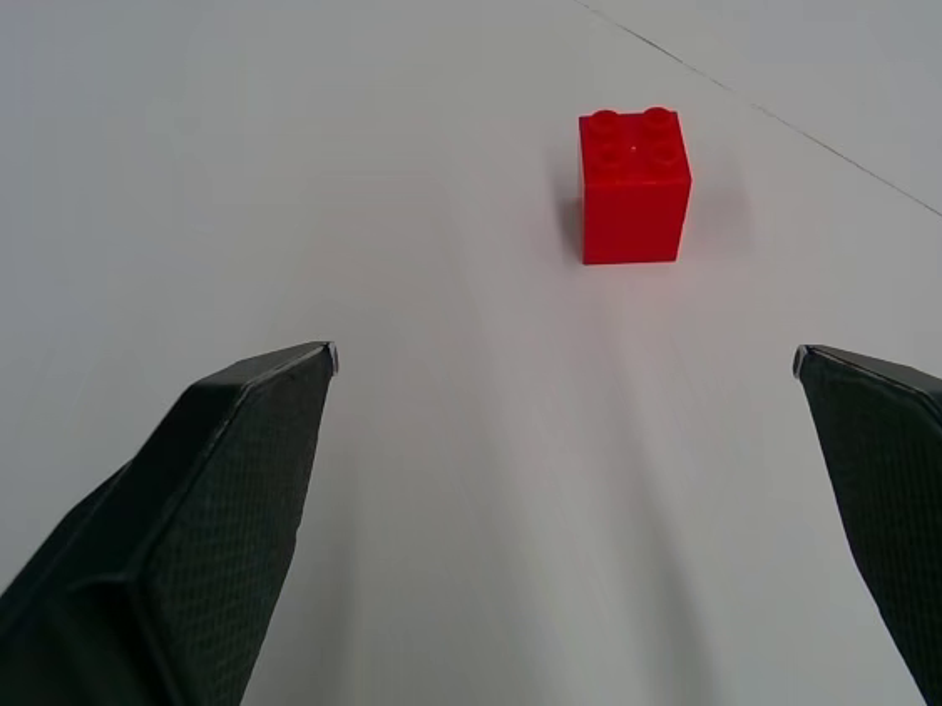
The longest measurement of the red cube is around 5 centimetres.
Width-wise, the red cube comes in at 3 centimetres.
